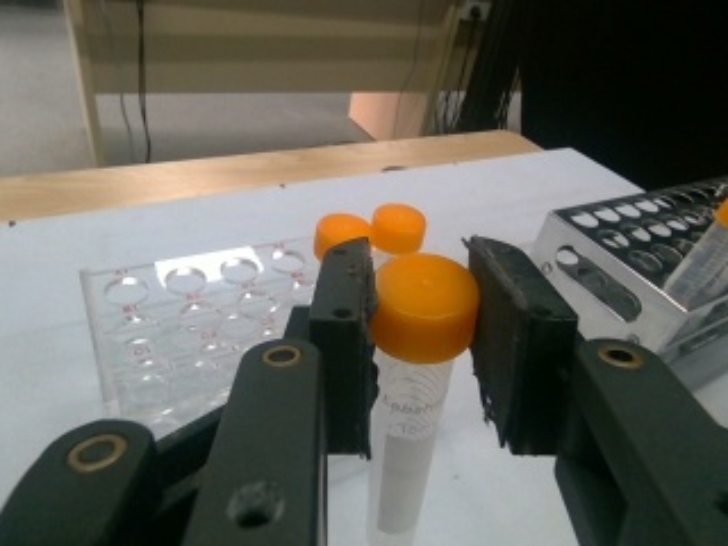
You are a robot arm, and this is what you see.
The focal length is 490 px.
what is distance of pixel column 415, row 221 to the camera
In cm, please. Digits only.
18.6

Can you tell me whether the orange-capped tube at column 410, row 376 or pixel column 21, row 267 is closer to the camera?
orange-capped tube at column 410, row 376

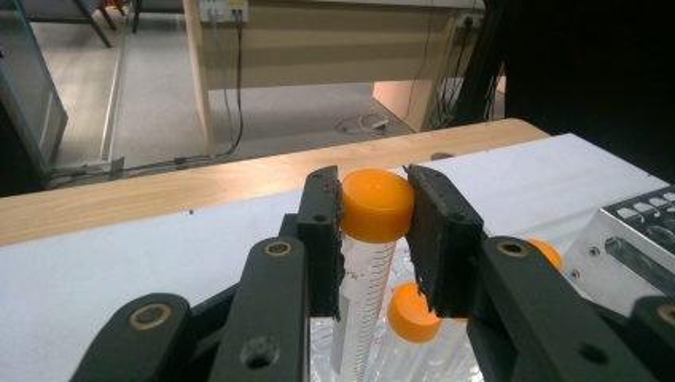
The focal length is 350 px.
what is distance of pixel column 489, row 137 to the camera
In cm, please. Digits only.
56.6

Can you tell me whether pixel column 39, row 152 or pixel column 123, row 43 is closer to the camera?
pixel column 39, row 152

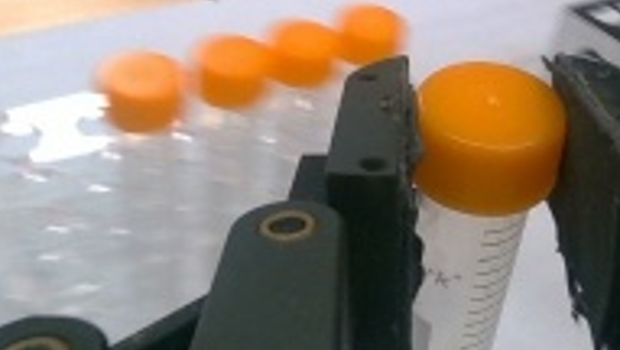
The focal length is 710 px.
what is distance of the orange-capped tube at column 459, row 254 to the camera
In cm, please. Digits only.
10.5

Can you tell me whether pixel column 14, row 72 or pixel column 456, row 231 is closer to the camera?
pixel column 456, row 231

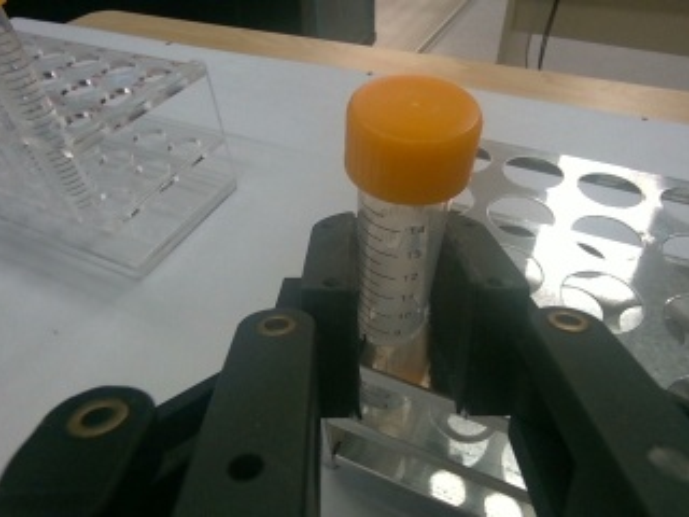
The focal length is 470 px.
what is distance of pixel column 543, row 294 to the camera
In cm, please. Digits only.
10.7

Can you tell me whether the metal rack at column 662, row 268 or the orange-capped tube at column 405, row 216 is closer to the camera?
orange-capped tube

